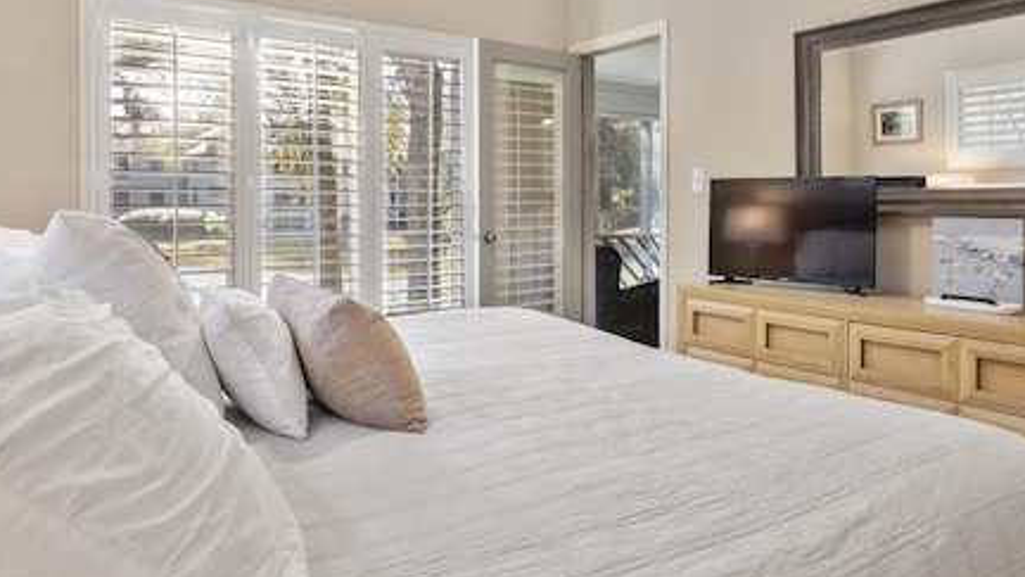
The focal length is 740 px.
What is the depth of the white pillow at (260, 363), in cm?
151.3
